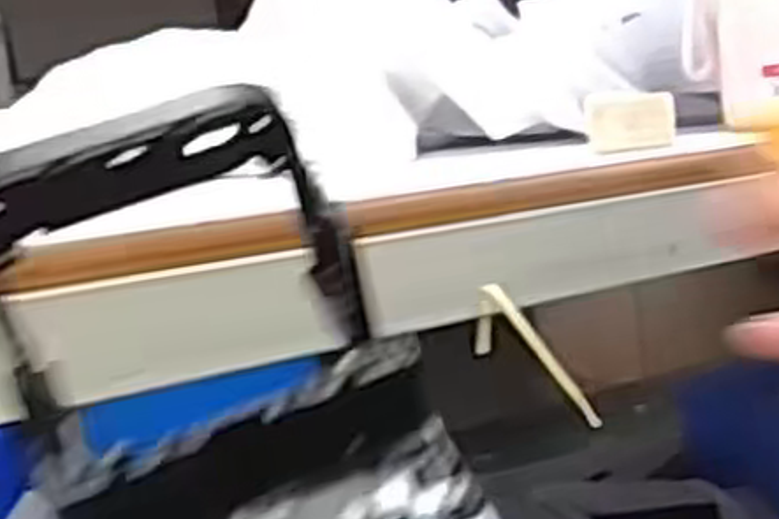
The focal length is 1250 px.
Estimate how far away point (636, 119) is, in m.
0.651
